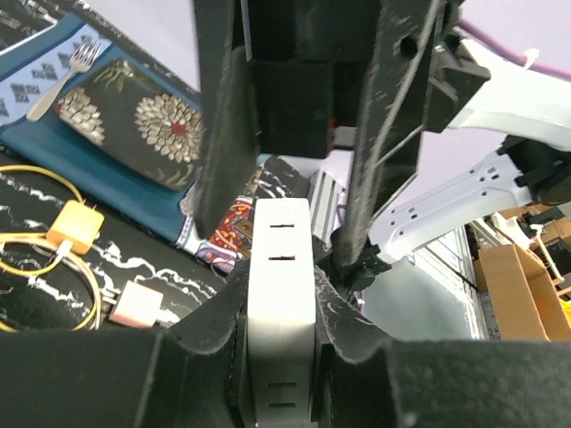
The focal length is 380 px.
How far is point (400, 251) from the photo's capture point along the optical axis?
0.512 meters

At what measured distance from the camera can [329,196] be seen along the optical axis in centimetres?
81.8

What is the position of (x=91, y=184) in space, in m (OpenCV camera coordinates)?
(-0.235, -0.035, 0.461)

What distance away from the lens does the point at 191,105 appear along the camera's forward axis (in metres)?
0.658

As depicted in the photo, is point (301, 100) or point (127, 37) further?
point (127, 37)

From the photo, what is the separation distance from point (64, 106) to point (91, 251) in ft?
0.650

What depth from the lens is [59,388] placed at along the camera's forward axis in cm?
3.1

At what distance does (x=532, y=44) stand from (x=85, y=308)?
31.58 inches

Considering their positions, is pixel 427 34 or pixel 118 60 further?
pixel 118 60

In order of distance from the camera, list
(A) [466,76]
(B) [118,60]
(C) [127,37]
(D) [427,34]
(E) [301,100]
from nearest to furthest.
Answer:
(D) [427,34] < (E) [301,100] < (A) [466,76] < (B) [118,60] < (C) [127,37]

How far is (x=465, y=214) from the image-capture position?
1.534 feet

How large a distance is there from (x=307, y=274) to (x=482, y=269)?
3.768 ft

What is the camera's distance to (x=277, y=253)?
0.103 metres

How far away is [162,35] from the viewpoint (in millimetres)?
723

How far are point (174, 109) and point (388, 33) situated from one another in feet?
1.808

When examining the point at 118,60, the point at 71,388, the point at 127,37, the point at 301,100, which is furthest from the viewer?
the point at 127,37

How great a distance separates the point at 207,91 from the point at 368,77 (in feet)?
0.212

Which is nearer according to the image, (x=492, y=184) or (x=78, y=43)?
(x=492, y=184)

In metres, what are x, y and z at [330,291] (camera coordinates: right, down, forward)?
(0.014, 0.023, 0.113)

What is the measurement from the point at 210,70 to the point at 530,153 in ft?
1.344

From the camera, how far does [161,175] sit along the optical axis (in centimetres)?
53.6

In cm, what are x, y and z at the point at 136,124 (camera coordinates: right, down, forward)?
(-22.1, -13.2, 56.6)

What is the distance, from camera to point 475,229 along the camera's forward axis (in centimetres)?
132.1
